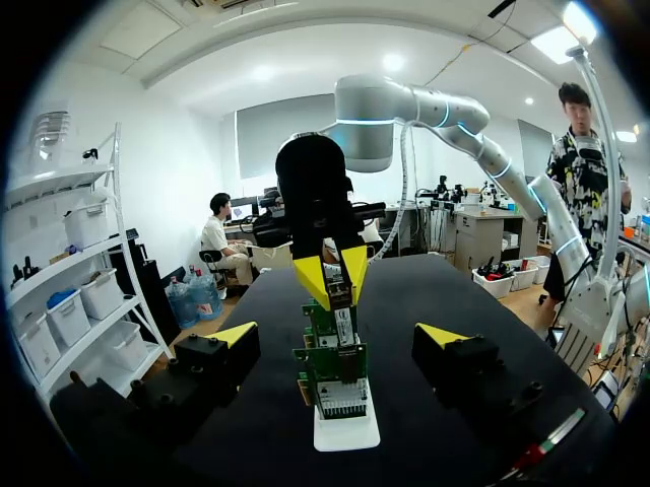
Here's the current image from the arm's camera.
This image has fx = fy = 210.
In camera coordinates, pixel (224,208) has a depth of 2.03 metres.
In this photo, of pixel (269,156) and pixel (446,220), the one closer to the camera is pixel (446,220).
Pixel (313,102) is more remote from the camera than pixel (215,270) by 0.65 metres.
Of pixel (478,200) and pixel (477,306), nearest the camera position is pixel (477,306).
